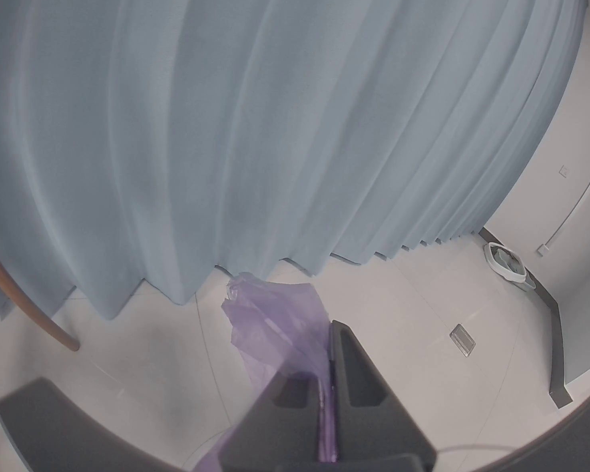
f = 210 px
- depth from camera for point [163, 236]
A: 31 cm
B: 68 cm
- A
- Give me the depth of point [189, 101].
A: 10 cm
B: 42 cm
C: 20 cm
- C
- How much distance lies between point [206, 387] and point [189, 101], point to point?
A: 51 cm
B: 28 cm
- A
- What's the distance from my viewpoint to point [488, 102]?
A: 143 cm
B: 38 cm
C: 74 cm
D: 277 cm
- B
- camera to point [157, 74] distance pls
A: 7 cm
B: 31 cm
C: 3 cm
D: 15 cm
- D
- How far is point [270, 244] from me, looking through this camera?
A: 42 cm
B: 78 cm
C: 12 cm
D: 22 cm
- A
